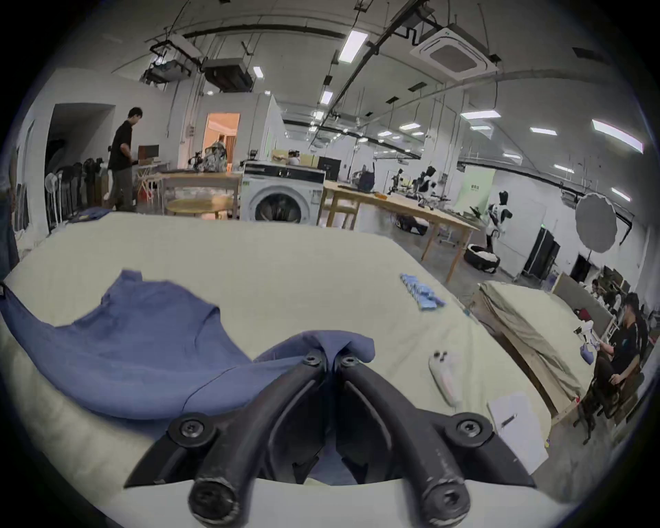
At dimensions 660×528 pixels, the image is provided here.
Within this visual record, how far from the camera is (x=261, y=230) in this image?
0.819 meters

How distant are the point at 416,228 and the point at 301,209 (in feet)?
10.931

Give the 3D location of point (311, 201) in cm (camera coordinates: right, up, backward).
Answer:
(-13.5, 46.4, -139.1)

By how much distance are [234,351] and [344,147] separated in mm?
8595

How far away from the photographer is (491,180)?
3.175 meters

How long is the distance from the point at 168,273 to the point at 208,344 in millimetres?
284

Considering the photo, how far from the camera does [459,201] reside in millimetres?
4218

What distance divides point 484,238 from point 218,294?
4.546m

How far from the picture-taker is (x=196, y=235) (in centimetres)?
65.0

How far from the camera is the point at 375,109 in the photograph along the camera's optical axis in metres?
7.043

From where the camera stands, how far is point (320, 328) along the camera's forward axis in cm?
39.1

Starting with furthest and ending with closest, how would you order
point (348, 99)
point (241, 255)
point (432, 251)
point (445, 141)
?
1. point (348, 99)
2. point (445, 141)
3. point (432, 251)
4. point (241, 255)

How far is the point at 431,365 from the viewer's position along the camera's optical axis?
0.327m

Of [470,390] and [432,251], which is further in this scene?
[432,251]

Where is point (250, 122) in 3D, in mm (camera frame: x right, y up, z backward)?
(-2410, 4297, -4624)

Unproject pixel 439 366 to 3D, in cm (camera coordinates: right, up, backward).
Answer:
(21.5, -20.2, -31.0)

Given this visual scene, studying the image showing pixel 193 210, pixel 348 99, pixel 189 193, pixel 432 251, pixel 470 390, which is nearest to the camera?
pixel 470 390

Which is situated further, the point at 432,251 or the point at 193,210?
the point at 432,251

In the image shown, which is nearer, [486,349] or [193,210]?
[486,349]

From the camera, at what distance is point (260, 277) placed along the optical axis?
50.4 cm

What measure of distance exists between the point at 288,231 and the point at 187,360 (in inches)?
27.21

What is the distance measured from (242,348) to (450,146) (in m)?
7.458

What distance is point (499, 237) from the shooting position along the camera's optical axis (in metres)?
2.901
